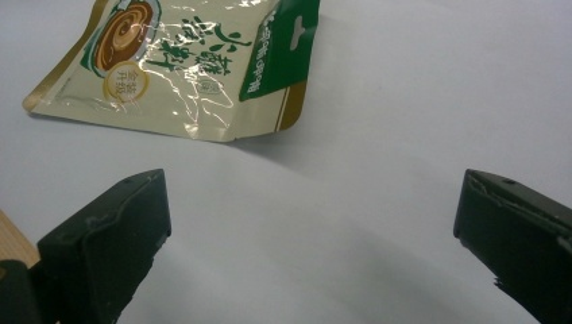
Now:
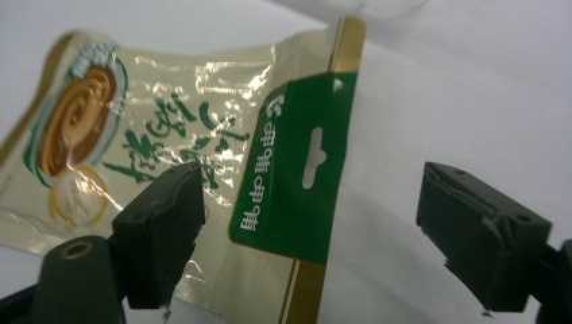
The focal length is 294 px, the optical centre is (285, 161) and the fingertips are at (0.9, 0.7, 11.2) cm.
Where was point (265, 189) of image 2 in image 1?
[264, 64]
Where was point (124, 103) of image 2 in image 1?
[159, 23]
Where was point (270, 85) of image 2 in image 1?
[265, 11]
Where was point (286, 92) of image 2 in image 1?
[276, 8]
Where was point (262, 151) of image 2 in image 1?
[261, 45]
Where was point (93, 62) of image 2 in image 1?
[134, 0]
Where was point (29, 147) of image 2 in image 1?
[85, 56]
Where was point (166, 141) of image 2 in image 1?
[190, 47]
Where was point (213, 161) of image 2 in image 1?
[226, 57]
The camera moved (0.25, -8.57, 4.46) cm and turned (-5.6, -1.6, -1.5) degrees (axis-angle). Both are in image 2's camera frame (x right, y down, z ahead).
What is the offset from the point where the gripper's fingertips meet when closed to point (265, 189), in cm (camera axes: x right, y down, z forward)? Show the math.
Same point in image 1: (264, 64)
Lens distortion: small
With the camera's turn undone = (264, 64) rotated by (5.6, 1.6, 1.5) degrees = (275, 31)
Parallax in y = 31 − 189 = -158 px
Pixels from centre = 31 − 161 = -130 px
Depth = (focal length × move down − pixels from centre × move ahead) ÷ parallax = (294 × (-8.57) − (-130) × 4.46) ÷ (-158) = (-2519.58 − (-579.8)) ÷ (-158) = -1939.78 ÷ (-158) = 12.3 cm
Right of the camera = (x − centre x) × depth ÷ focal length = (265 − 285) × 12.3 ÷ 294 = -0.8 cm
Down from the camera = (y − centre y) × depth ÷ focal length = (189 − 161) × 12.3 ÷ 294 = 1.2 cm
From the fingertips = (right, down, depth) − fingertips = (-0.8, 1.2, 12.3) − (0.9, 0.7, 11.2) = (-1.7, 0.5, 1.1) cm
Between the fingers? maybe
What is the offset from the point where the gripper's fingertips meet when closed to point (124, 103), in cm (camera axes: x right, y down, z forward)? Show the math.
Same point in image 1: (159, 23)
Lens distortion: small
With the camera's turn undone = (159, 23) rotated by (5.6, 1.6, 1.5) degrees = (166, -15)
Parallax in y = -15 − 103 = -118 px
Pixels from centre = -15 − 161 = -176 px
Depth = (focal length × move down − pixels from centre × move ahead) ÷ parallax = (294 × (-8.57) − (-176) × 4.46) ÷ (-118) = (-2519.58 − (-784.96)) ÷ (-118) = -1734.62 ÷ (-118) = 14.7 cm
Right of the camera = (x − centre x) × depth ÷ focal length = (124 − 285) × 14.7 ÷ 294 = -8.0 cm
Down from the camera = (y − centre y) × depth ÷ focal length = (103 − 161) × 14.7 ÷ 294 = -2.9 cm
From the fingertips = (right, down, depth) − fingertips = (-8.0, -2.9, 14.7) − (0.9, 0.7, 11.2) = (-8.9, -3.6, 3.5) cm
Between the fingers? no
